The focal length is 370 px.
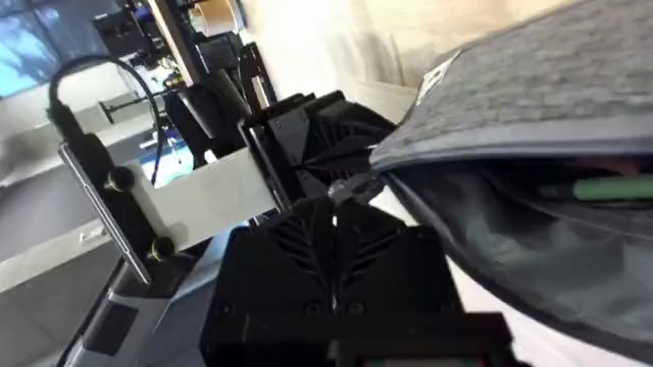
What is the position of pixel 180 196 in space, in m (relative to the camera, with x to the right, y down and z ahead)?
(-0.122, 0.015, 0.302)

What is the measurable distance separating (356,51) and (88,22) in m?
4.284

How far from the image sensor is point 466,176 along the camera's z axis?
205 mm

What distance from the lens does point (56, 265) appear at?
8.046 feet

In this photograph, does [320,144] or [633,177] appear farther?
[320,144]

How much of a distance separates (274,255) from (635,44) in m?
0.121

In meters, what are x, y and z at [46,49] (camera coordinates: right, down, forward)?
(-2.714, -1.227, 3.553)

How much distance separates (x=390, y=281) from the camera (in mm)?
121

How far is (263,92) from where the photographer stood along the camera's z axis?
707 millimetres

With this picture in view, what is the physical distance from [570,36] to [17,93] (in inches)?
183.95

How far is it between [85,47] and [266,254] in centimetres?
445.5

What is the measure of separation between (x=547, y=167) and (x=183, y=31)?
5.902 ft

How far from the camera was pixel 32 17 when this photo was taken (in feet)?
11.354

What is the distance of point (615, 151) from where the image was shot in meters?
0.079

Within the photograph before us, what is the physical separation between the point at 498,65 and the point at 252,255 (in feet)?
0.391

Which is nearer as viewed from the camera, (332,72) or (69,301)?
(332,72)

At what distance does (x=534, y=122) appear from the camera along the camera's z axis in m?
0.100

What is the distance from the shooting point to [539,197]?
18.7 cm

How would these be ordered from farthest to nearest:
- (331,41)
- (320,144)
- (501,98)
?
(331,41) > (320,144) > (501,98)

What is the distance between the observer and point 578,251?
0.153 metres

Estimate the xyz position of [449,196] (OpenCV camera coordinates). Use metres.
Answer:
(0.063, 0.010, 0.198)

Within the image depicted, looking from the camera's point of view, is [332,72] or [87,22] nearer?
[332,72]

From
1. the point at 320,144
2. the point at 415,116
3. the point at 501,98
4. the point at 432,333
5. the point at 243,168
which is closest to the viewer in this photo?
the point at 432,333
